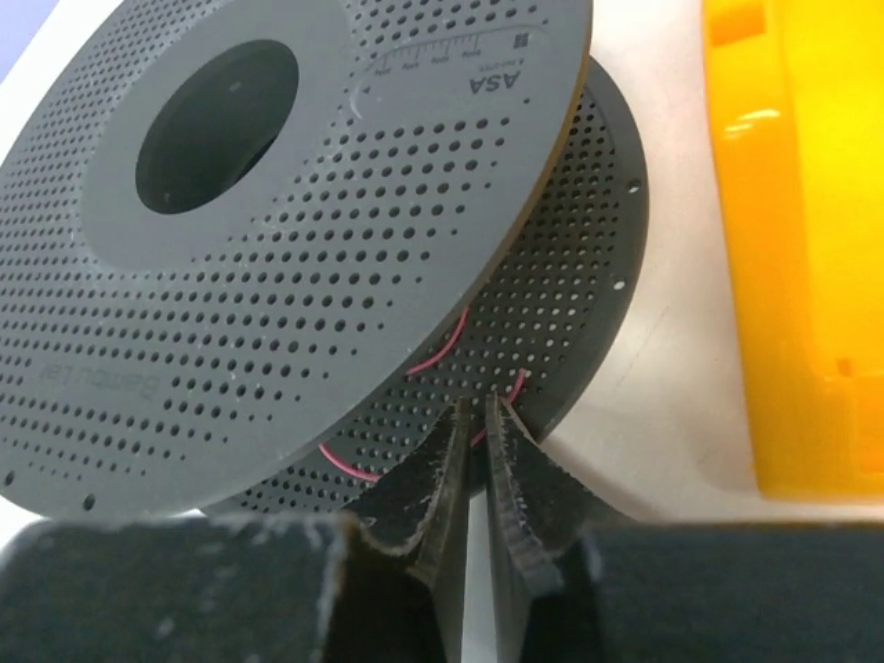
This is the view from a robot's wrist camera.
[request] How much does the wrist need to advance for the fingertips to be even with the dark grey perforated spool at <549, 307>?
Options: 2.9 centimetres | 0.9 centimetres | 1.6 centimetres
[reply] 2.9 centimetres
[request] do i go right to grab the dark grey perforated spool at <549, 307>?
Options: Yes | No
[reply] Yes
